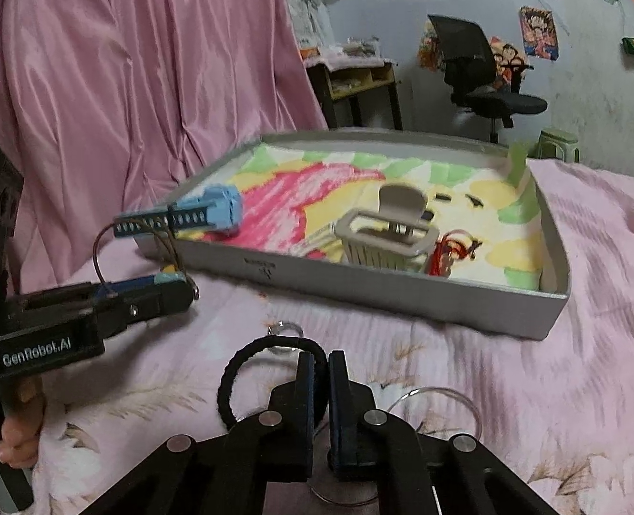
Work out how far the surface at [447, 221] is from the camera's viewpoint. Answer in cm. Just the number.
22.0
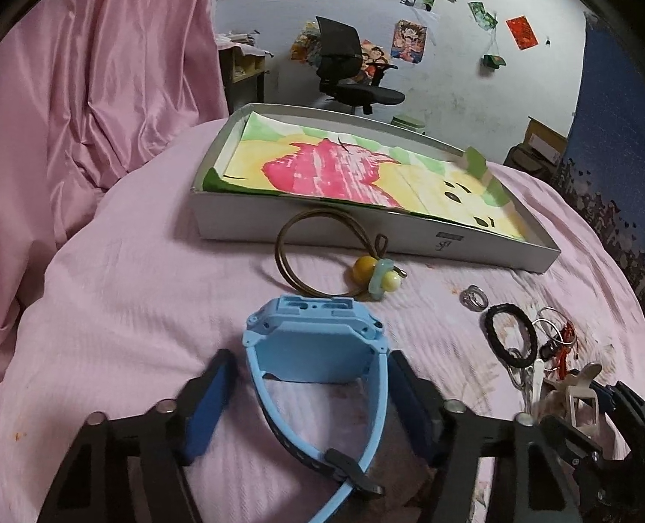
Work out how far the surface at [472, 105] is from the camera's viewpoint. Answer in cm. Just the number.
170.8
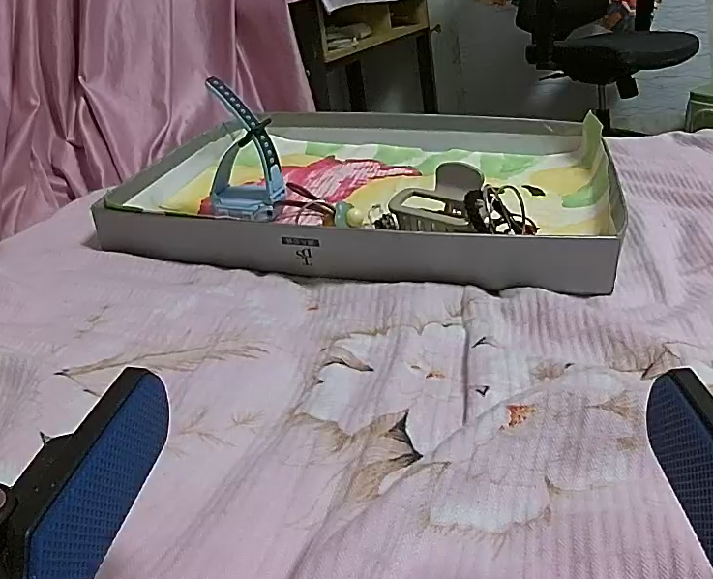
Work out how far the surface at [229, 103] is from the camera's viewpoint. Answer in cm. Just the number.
38.2
